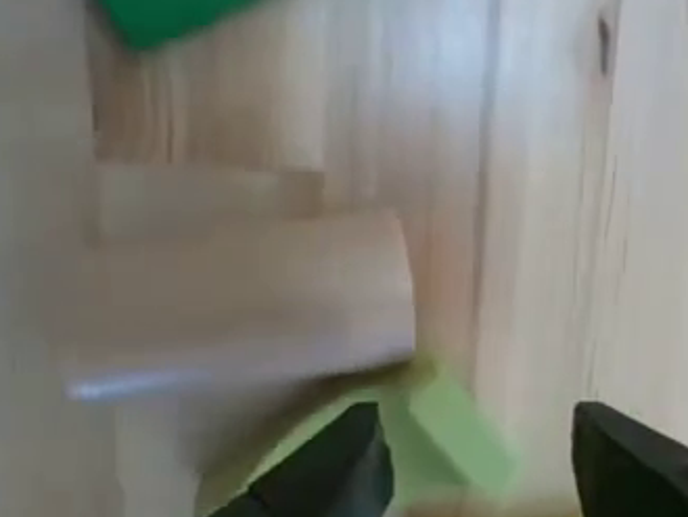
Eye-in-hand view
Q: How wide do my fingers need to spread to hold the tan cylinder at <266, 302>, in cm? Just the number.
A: 2.8
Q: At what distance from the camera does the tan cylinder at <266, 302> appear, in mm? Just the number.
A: 117
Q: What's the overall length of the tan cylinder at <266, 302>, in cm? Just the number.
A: 6.1
